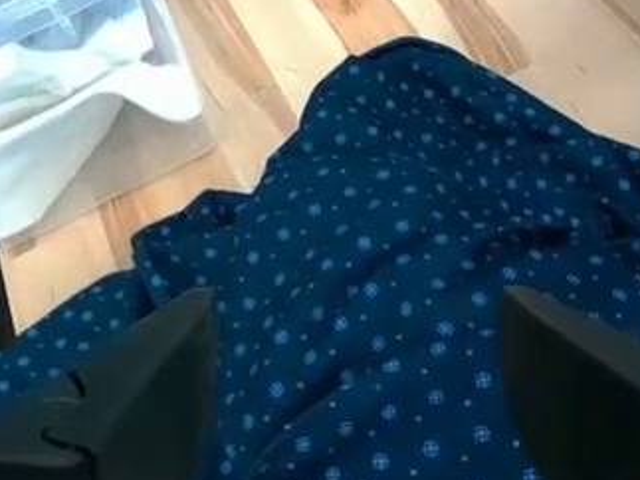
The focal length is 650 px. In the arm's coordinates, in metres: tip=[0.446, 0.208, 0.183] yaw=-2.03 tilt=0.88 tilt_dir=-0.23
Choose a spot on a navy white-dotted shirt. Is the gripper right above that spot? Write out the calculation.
Navy white-dotted shirt: at (472, 356)
Spot straight below the gripper: (432, 421)
Offset right in the picture ~ 0.014 m
Offset up in the picture ~ 0.019 m
Picture right, in the arm's axes = (cos(yaw), sin(yaw)) = (cos(-2.03), sin(-2.03)) = (-0.443, -0.896)
Picture up, in the arm's axes = (-sin(yaw), cos(yaw)) = (0.896, -0.443)
Move = offset right * picture right + offset up * picture up = 0.014 * (-0.443, -0.896) + 0.019 * (0.896, -0.443) = (0.011, -0.021) m
Target = tip + move = (0.446, 0.208) + (0.011, -0.021) = (0.457, 0.187) m
Distance to move = sqrt(0.011**2 + (-0.021)**2) = 0.024 m
Lined up (within 0.02 m)? 0.024 >= 0.02, so no
